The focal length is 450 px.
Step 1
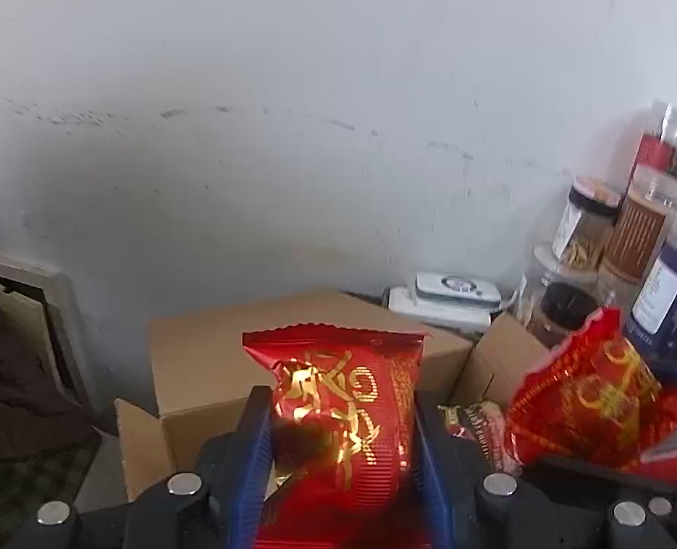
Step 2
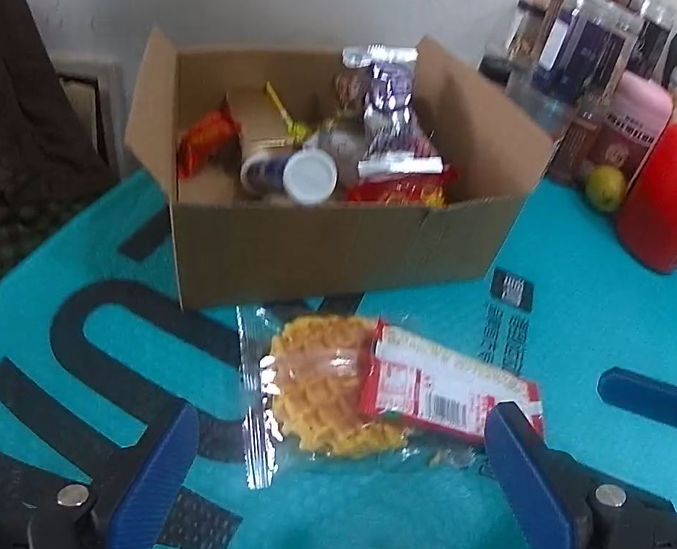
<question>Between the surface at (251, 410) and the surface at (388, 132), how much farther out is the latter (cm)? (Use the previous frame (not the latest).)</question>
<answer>35.0 cm</answer>
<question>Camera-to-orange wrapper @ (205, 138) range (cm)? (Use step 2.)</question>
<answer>34.6 cm</answer>
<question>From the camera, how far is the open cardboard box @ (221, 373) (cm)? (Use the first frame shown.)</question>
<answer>28.9 cm</answer>
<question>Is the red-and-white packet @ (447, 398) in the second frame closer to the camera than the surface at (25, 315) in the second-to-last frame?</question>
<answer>Yep</answer>
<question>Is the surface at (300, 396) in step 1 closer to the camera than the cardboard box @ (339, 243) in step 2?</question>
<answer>Yep</answer>
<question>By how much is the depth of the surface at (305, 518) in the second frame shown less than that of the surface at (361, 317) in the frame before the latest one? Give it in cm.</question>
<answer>21.9 cm</answer>
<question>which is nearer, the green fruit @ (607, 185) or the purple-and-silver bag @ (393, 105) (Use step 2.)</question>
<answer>The purple-and-silver bag</answer>
